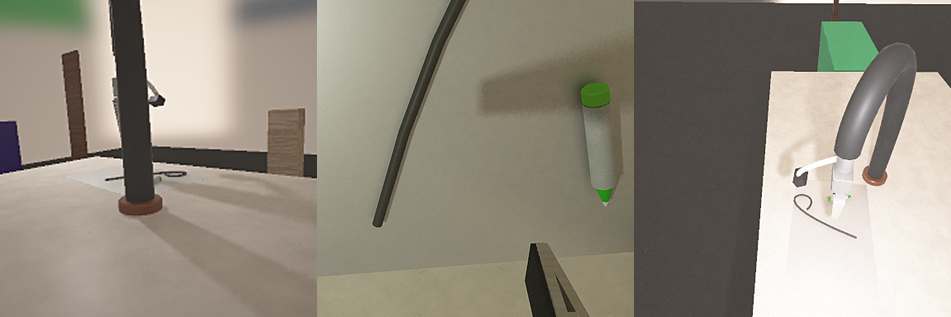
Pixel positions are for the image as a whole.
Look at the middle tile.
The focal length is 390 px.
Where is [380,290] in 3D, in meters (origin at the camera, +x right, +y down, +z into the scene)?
(-0.075, 0.104, 0.306)

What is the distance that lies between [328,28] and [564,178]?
0.569ft

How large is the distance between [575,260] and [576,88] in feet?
0.476

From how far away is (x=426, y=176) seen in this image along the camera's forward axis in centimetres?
25.5

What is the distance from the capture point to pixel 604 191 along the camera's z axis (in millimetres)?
265

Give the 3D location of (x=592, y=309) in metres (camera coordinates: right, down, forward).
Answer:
(0.100, 0.130, 0.351)

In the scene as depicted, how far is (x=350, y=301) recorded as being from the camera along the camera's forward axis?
308 mm

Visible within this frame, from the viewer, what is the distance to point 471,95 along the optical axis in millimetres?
231

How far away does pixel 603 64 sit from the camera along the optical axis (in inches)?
9.15

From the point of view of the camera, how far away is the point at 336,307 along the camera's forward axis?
31.0 cm

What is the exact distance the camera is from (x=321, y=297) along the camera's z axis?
302 mm

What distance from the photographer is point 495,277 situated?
0.314 m
